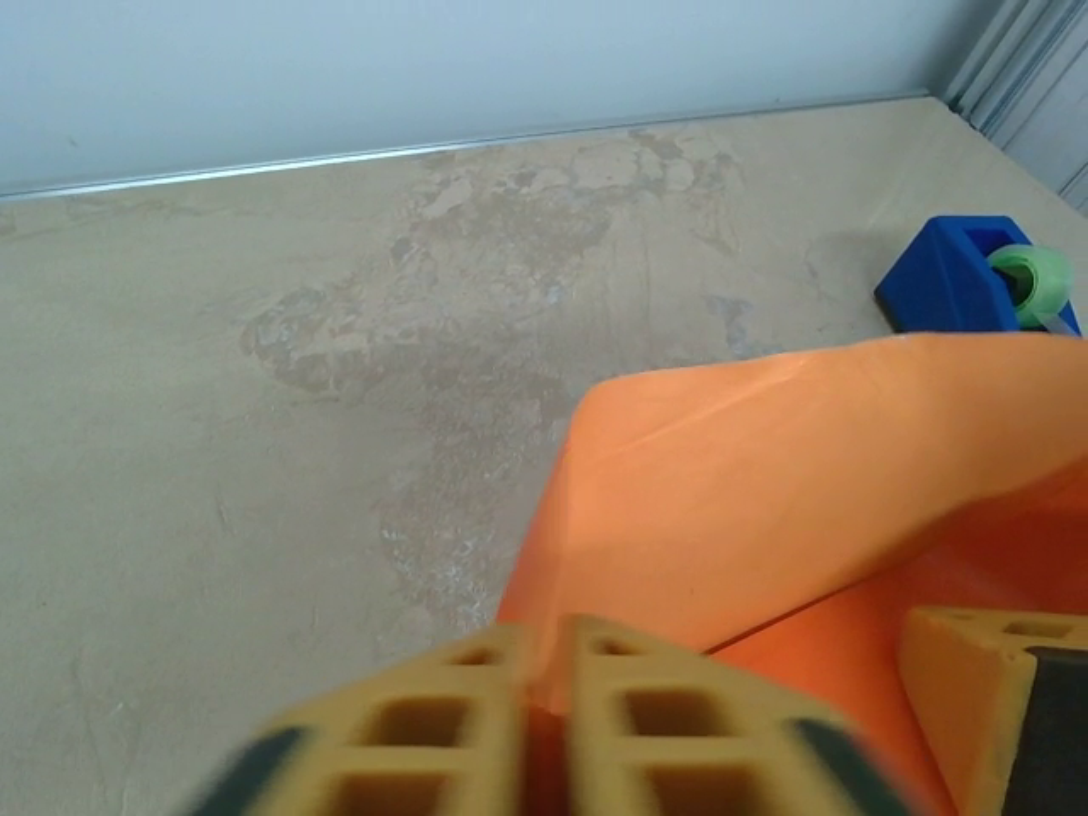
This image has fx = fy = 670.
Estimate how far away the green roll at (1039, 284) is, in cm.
36.9
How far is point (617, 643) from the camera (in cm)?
8.2
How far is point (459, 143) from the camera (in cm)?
48.5
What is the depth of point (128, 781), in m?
0.231
